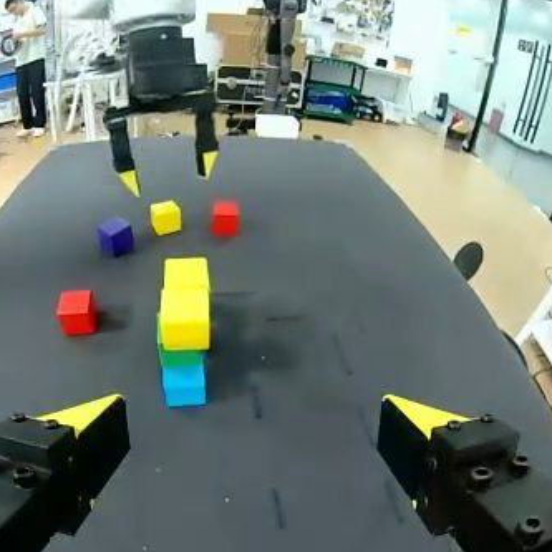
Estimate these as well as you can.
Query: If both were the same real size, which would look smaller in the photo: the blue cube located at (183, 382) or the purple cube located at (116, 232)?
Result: the purple cube
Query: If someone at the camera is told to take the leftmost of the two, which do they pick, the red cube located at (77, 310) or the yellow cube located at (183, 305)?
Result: the red cube
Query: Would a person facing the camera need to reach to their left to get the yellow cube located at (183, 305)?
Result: no
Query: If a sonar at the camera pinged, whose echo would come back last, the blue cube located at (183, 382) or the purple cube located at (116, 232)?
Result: the purple cube
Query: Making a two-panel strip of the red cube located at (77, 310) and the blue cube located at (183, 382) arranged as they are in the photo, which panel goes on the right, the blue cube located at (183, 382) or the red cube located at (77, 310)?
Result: the blue cube
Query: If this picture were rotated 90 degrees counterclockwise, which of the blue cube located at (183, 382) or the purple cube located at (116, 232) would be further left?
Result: the purple cube
